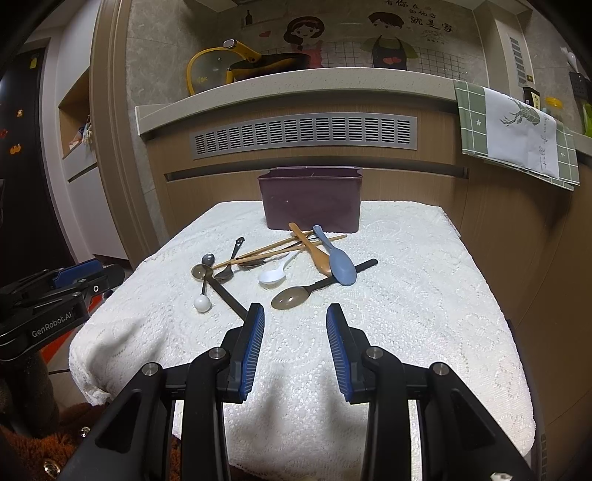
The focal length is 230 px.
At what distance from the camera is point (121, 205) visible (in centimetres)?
57.2

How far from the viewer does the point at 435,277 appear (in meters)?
0.28

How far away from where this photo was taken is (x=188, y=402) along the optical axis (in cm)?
5.2

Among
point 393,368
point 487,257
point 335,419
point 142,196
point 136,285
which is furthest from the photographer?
point 142,196

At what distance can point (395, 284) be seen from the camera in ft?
0.91

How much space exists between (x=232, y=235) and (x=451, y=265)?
1.307ft

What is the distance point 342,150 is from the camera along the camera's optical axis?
485 millimetres

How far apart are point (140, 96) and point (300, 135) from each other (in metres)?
0.58

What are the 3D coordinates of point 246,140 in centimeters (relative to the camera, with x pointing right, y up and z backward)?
(-12.2, 28.1, -52.1)

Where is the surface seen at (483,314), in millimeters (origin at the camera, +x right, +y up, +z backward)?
(237, -79, -203)

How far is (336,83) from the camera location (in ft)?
1.26

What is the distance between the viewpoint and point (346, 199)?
375mm

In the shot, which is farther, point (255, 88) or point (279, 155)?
point (279, 155)

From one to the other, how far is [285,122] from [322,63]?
656 millimetres

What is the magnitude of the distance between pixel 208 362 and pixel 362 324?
0.644 ft

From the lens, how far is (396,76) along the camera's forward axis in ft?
1.12

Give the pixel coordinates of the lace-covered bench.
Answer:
[426, 296]

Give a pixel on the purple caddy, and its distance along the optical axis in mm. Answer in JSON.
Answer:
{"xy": [310, 200], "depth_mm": 392}

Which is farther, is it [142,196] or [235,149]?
[142,196]
